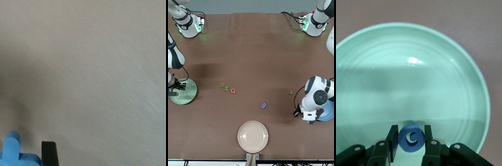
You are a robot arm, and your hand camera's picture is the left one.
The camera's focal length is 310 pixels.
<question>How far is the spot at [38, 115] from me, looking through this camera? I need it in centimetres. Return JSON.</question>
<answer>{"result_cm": 17.7}</answer>
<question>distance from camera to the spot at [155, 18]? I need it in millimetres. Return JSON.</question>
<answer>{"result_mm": 174}</answer>
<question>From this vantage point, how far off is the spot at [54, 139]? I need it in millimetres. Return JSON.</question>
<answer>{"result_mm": 182}</answer>
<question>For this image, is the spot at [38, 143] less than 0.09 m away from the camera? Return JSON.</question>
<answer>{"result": false}</answer>
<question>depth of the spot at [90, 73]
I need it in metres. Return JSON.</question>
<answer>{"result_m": 0.176}</answer>
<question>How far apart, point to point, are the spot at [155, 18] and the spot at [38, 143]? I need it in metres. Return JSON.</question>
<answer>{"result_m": 0.096}</answer>
